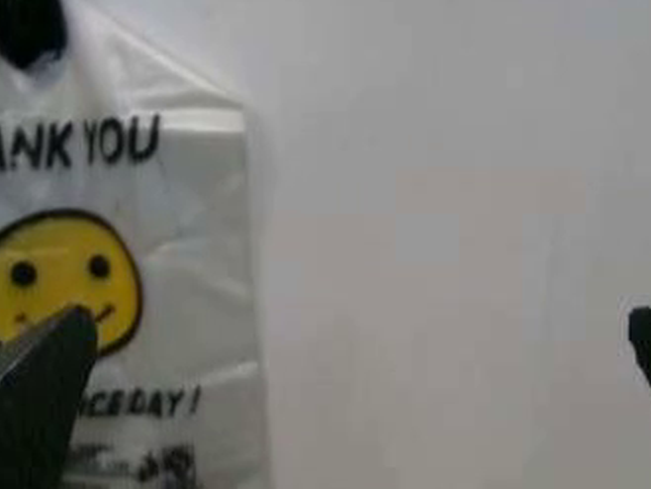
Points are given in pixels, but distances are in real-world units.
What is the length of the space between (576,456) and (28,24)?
495 millimetres

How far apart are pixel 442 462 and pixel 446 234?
0.465 ft

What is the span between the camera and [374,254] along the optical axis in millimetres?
499

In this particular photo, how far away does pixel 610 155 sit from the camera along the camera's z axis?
51.0 cm

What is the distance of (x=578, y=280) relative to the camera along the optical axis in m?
0.519

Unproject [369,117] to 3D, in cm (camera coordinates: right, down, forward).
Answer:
(3.2, -7.0, 48.6)

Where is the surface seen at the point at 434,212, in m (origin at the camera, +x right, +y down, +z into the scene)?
(0.083, -0.017, 0.500)

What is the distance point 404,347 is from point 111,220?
0.236 meters

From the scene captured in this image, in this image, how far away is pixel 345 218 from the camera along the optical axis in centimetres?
49.3

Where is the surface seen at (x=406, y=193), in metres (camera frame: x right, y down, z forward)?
(0.061, -0.028, 0.496)

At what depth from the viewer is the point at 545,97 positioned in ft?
1.639

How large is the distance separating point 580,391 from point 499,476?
3.33 inches

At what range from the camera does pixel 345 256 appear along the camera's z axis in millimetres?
496

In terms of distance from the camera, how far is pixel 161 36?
463mm

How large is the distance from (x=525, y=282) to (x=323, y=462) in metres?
0.194

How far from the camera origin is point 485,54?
0.490 meters

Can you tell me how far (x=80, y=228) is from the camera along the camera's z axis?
0.464 m

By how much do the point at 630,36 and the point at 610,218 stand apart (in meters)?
0.103
